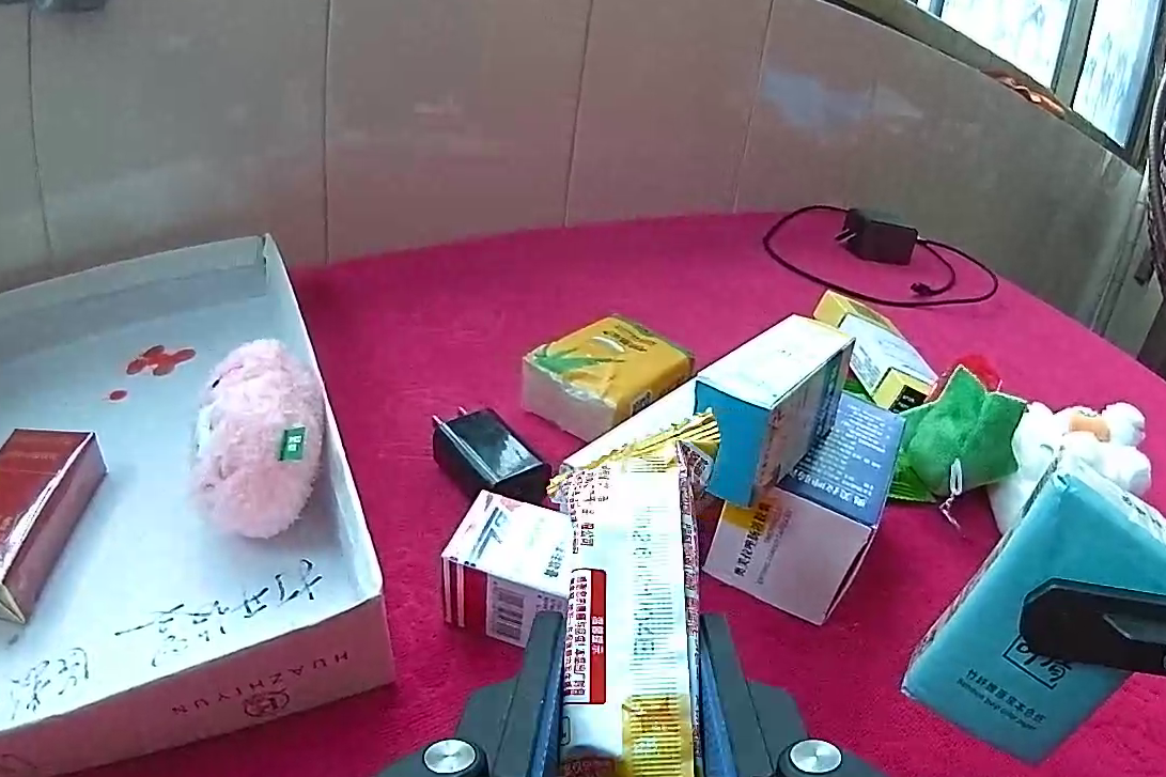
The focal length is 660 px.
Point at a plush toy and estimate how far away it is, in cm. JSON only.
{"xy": [262, 409], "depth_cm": 19.2}
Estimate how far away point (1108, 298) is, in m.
1.74
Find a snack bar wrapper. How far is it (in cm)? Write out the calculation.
Location: (631, 640)
Endpoints: (565, 629), (697, 630)
Size in pixels = √((697 - 565)² + (630 - 629)²) = 132 px
Physical size ≈ 2.2 cm
Depth = focal length · physical size / size in pixels = 660 · 2.2 / 132 = 11.0 cm
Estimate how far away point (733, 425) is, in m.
0.18
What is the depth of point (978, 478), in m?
0.27
